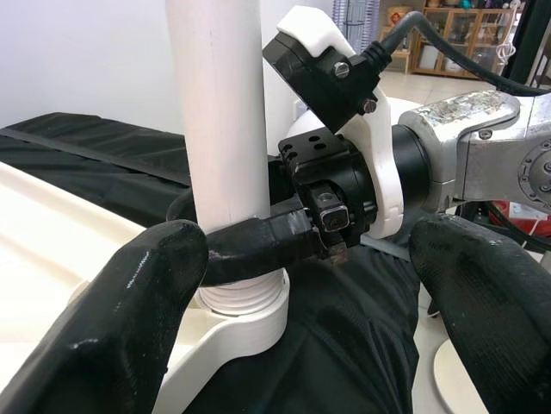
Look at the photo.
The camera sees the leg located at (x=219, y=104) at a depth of 13.9 cm.
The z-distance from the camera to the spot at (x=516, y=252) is 6.8 cm.
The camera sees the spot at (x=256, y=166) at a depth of 15.5 cm.
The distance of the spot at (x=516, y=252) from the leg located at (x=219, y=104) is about 11.1 cm.
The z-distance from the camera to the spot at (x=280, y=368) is 19.3 cm.
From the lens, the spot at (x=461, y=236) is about 7.9 cm away.
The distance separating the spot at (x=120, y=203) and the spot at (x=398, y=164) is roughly 24.2 cm.
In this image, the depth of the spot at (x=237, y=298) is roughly 17.8 cm.
